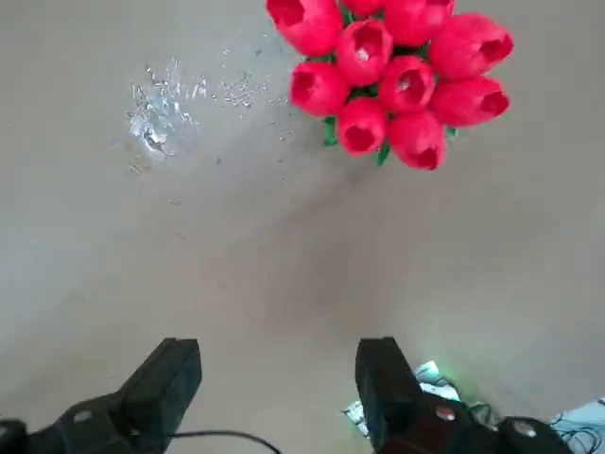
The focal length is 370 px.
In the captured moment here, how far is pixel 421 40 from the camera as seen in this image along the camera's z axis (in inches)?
7.82

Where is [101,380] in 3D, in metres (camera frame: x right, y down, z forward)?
(-0.373, 0.274, 0.663)

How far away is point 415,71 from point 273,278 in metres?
0.458

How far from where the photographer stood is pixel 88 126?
0.514m

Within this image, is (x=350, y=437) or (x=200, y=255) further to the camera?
(x=350, y=437)

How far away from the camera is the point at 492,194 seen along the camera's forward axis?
1.890ft

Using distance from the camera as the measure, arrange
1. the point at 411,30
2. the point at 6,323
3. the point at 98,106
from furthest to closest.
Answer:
the point at 6,323
the point at 98,106
the point at 411,30

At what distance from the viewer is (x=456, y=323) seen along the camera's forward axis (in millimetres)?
656

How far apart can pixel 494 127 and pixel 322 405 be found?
22.66 inches

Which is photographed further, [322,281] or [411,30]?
[322,281]

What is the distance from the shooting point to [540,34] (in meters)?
0.500

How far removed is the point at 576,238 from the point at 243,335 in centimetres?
59.1

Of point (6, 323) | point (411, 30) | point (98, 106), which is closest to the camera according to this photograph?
point (411, 30)

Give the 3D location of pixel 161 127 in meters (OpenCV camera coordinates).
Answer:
(-0.206, -0.148, 0.519)

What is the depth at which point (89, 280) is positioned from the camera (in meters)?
0.594

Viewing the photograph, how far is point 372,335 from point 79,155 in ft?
1.816

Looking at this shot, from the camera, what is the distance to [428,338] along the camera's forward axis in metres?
0.663

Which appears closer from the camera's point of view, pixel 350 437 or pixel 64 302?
pixel 64 302

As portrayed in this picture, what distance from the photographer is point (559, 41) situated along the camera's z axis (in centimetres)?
50.4

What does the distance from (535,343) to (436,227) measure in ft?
1.055

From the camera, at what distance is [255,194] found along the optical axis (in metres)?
0.558

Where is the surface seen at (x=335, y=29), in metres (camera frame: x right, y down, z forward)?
(0.017, -0.113, 0.203)

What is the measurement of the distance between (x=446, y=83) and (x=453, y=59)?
0.76 inches
